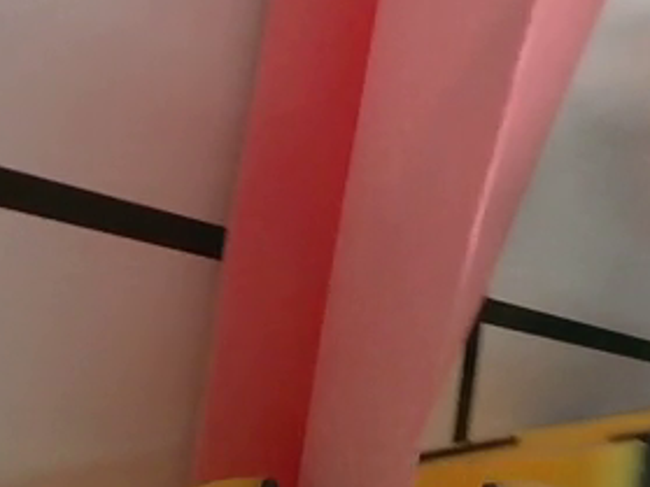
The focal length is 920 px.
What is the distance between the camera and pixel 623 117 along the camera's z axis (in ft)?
0.55

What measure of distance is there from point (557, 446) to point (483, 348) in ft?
0.12

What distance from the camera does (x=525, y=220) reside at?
148mm

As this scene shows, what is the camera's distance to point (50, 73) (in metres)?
0.10

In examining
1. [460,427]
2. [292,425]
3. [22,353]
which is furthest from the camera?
[460,427]

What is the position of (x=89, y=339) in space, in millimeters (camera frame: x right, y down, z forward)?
(-25, 10, 99)

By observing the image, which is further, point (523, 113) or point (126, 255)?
point (523, 113)

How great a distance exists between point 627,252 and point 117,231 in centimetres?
10.3

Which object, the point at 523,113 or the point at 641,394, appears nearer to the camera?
the point at 523,113

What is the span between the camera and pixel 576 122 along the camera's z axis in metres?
0.16

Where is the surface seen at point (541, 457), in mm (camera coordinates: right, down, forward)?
(24, 23, 100)

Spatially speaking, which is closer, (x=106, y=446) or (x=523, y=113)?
(x=106, y=446)

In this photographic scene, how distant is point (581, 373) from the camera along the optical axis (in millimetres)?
159

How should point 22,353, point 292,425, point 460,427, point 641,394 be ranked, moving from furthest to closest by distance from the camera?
point 641,394
point 460,427
point 292,425
point 22,353

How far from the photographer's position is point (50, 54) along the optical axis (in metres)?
0.10

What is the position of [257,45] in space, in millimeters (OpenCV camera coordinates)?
(-8, -25, 113)

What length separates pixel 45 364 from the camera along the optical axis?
0.316 feet

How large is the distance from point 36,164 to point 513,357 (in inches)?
3.26

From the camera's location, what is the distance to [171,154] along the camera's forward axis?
106 mm

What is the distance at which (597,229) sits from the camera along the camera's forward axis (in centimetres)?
16.2

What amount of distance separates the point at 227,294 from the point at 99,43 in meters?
0.03

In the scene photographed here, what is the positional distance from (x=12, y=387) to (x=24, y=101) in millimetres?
29
